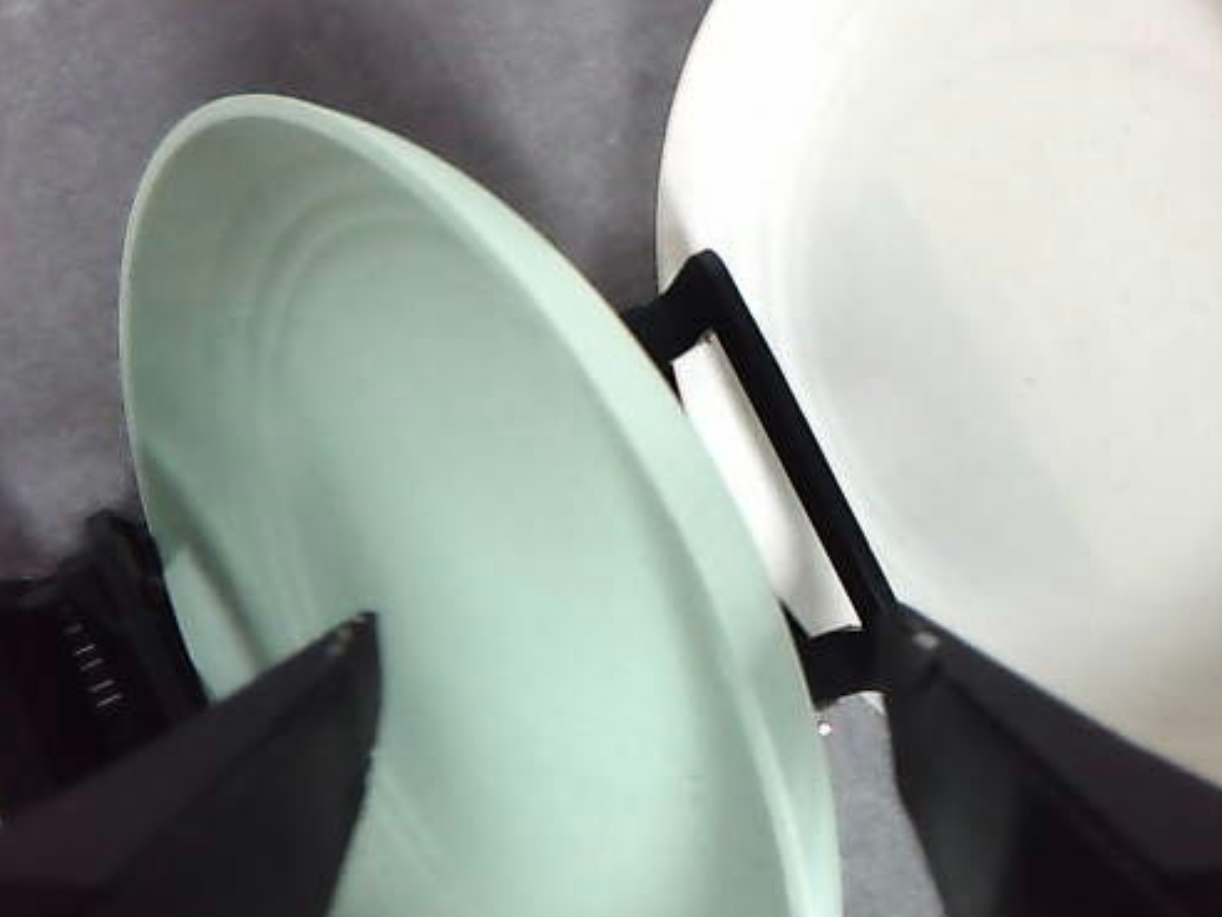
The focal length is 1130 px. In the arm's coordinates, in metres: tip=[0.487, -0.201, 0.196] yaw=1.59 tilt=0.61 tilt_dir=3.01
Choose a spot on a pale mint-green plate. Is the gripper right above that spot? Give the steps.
Pale mint-green plate: at (396, 416)
Spot straight below the gripper: (594, 663)
Error right in the picture ≈ -0.036 m
Error up in the picture ≈ 0.046 m
Picture right, in the arm's axes = (cos(yaw), sin(yaw)) = (cos(1.59), sin(1.59)) = (-0.019, 1.000)
Picture up, in the arm's axes = (-sin(yaw), cos(yaw)) = (-1.000, -0.019)
Move = error right × picture right + error up × picture up = -0.036 × (-0.019, 1.000) + 0.046 × (-1.000, -0.019) = (-0.045, -0.037) m
New position = tip + move = (0.487, -0.201) + (-0.045, -0.037) = (0.442, -0.238) m
Distance to move = √((-0.045)² + (-0.037)²) = 0.058 m
Lined up (within 0.02 m)? 0.058 ≥ 0.02, so no
